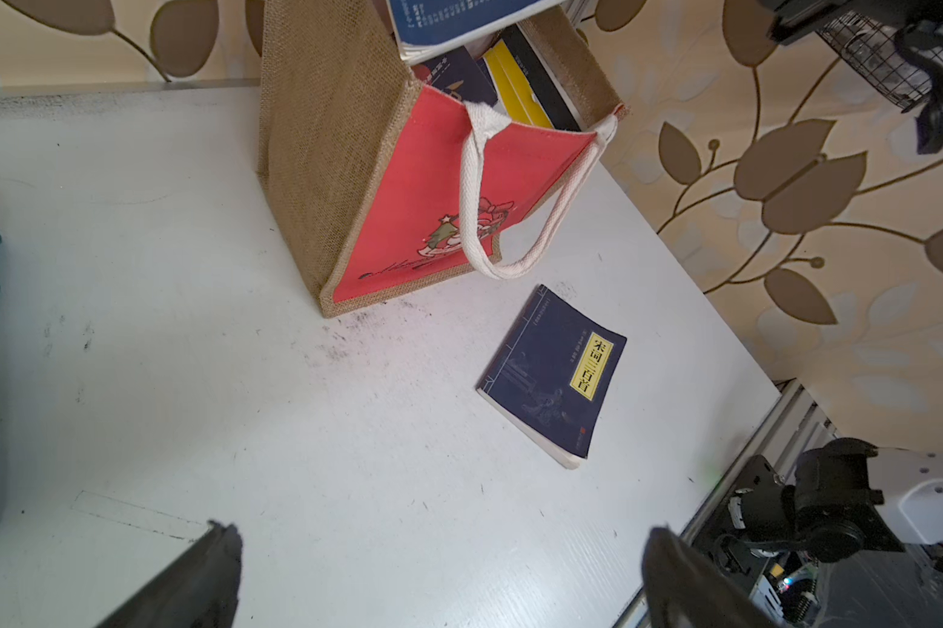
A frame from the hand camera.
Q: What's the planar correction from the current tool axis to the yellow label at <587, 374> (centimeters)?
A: 17.4cm right, then 18.9cm down
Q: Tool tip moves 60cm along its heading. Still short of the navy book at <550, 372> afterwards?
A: No
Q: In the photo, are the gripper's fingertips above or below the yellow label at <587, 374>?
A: Below
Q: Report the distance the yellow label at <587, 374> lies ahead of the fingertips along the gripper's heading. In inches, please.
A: Approx. 13.6in
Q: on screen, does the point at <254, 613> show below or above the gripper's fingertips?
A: Below
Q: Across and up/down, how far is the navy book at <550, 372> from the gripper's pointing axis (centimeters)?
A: 12.6cm right, then 17.7cm down
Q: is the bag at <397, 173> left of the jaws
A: Yes
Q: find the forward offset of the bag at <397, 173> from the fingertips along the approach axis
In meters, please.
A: Approx. 0.235m
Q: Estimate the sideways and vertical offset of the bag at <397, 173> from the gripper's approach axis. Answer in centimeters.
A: 3.2cm left, then 4.5cm up
